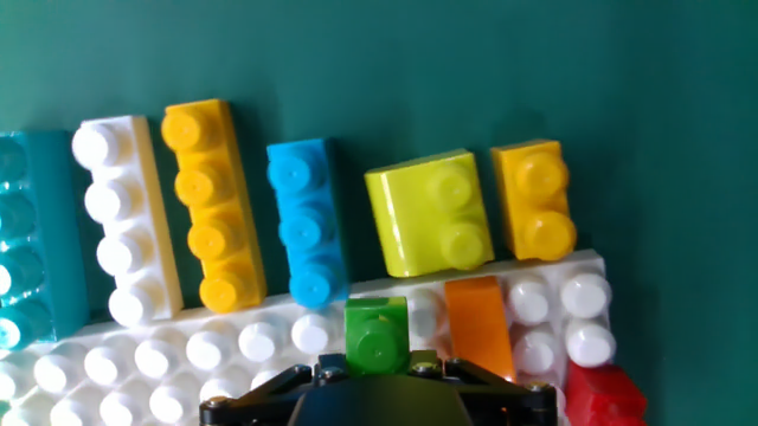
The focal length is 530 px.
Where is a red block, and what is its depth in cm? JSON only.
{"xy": [606, 402], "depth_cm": 30.2}
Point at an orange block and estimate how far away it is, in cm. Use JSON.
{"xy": [480, 337], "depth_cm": 30.7}
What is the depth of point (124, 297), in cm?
32.1
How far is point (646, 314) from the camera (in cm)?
35.0
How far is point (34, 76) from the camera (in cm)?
33.5
